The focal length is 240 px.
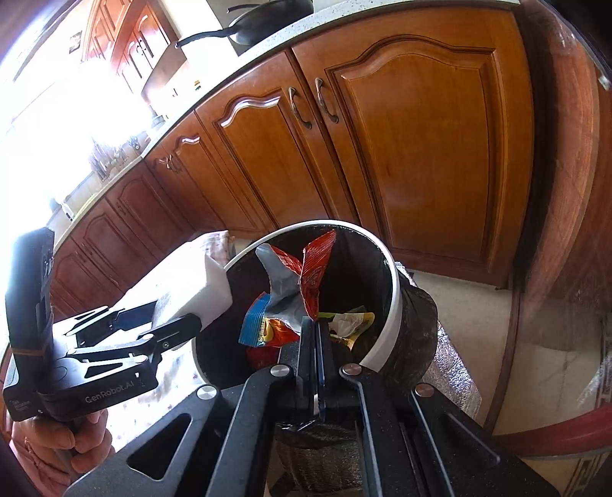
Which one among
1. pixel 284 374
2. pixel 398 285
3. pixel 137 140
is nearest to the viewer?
pixel 284 374

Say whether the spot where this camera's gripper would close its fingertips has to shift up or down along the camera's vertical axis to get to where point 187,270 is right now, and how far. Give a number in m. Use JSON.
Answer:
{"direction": "up", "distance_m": 0.029}

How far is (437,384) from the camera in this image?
325 millimetres

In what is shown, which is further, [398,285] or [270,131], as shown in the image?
[270,131]

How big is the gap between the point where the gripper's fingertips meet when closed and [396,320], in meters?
0.06

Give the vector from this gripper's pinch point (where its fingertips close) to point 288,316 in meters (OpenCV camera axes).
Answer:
(-0.014, -0.004, 0.008)

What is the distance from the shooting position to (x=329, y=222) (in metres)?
0.25

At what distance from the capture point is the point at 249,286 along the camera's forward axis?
28.1cm

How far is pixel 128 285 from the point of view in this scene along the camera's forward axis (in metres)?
1.26

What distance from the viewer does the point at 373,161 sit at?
0.50 meters

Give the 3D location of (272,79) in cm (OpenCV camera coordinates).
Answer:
(-8.9, -42.8, 42.3)

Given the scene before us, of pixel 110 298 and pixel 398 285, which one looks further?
pixel 110 298

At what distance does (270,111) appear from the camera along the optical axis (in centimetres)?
50.9

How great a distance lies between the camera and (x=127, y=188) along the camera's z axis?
113.2 cm

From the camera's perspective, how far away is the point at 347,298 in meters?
0.30

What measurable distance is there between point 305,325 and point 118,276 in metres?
1.68

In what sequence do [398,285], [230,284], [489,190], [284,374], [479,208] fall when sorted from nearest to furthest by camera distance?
1. [284,374]
2. [398,285]
3. [230,284]
4. [489,190]
5. [479,208]

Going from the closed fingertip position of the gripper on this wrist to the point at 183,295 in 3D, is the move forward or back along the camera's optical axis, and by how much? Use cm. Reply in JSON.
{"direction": "forward", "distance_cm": 3.8}

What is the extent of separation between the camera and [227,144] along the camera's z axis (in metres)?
0.69

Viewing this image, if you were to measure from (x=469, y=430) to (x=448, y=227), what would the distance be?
1.884ft

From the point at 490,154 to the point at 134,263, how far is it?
182.4 cm

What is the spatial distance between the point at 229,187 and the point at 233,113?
1.242 feet

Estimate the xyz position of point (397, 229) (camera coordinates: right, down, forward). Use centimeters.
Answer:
(24.1, -9.3, 62.1)

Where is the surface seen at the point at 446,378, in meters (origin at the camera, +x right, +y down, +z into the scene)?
(0.233, 0.200, 0.322)

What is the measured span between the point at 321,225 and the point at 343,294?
9.5 centimetres

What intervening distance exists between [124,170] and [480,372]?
197.8cm

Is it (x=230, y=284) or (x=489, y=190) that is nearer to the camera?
(x=230, y=284)
